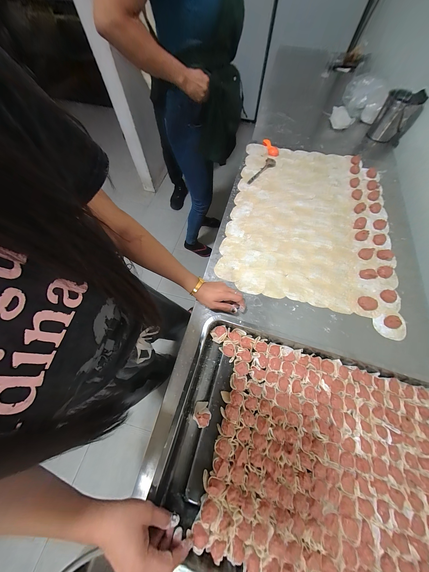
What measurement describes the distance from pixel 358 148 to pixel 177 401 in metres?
1.144

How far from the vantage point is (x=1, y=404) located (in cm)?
13.2

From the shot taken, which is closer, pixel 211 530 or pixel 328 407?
pixel 211 530

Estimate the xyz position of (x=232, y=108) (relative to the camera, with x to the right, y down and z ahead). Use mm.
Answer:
(77, -764, 794)

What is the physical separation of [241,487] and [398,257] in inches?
27.64

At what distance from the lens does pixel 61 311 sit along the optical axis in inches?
6.12

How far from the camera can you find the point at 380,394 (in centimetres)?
37.8

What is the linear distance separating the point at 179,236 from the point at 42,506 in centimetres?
188.5

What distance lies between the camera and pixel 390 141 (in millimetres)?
754

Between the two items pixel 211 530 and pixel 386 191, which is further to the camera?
pixel 386 191

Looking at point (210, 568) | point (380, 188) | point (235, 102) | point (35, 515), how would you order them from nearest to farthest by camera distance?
1. point (35, 515)
2. point (210, 568)
3. point (380, 188)
4. point (235, 102)

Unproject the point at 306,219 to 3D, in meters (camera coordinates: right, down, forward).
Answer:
(0.303, -0.221, 0.608)

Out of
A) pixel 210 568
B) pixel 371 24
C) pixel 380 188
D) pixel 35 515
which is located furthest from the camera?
pixel 371 24

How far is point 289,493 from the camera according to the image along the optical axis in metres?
0.315

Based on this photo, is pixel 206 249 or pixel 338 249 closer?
pixel 338 249

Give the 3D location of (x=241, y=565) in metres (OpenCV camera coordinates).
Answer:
(0.042, 0.434, 0.287)

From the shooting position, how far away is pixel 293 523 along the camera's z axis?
299 millimetres

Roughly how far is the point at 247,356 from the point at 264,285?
0.202 meters

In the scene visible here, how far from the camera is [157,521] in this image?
0.905ft

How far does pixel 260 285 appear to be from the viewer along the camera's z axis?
0.513 metres

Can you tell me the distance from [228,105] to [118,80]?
3.264ft

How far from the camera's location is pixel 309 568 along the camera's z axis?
0.916 feet

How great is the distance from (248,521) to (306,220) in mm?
715
